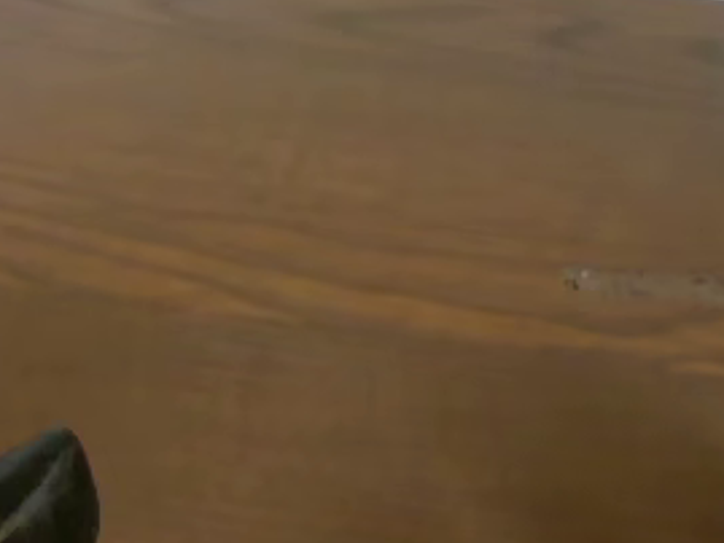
Q1. Find the depth of the spot at (501, 426). [inches]
A1. 11.9

Q2. Give me the depth of the spot at (310, 528). [inches]
A2. 10.9

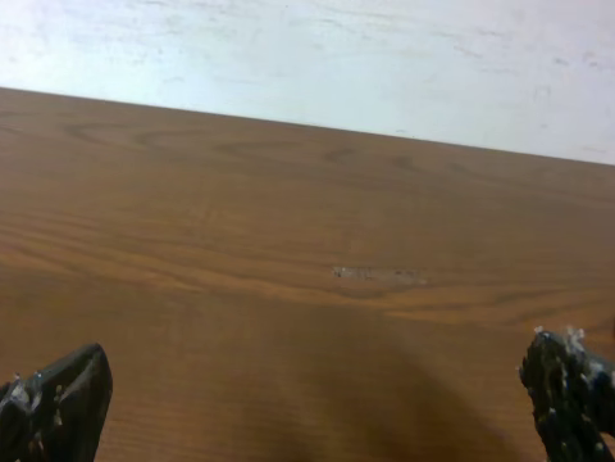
Q3. Find the depth of the spot at (268, 397). [inches]
A3. 10.3

Q4. Give me the depth of the spot at (547, 204). [inches]
A4. 19.4

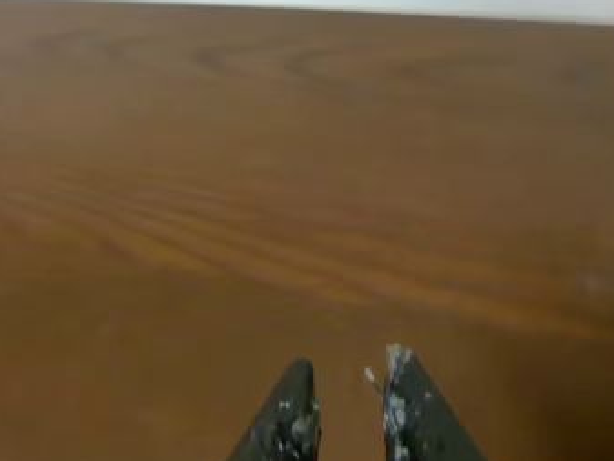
Q5. Find the depth of the spot at (285, 106). [inches]
A5. 19.1

Q6. Give me the depth of the spot at (219, 42). [inches]
A6. 22.7

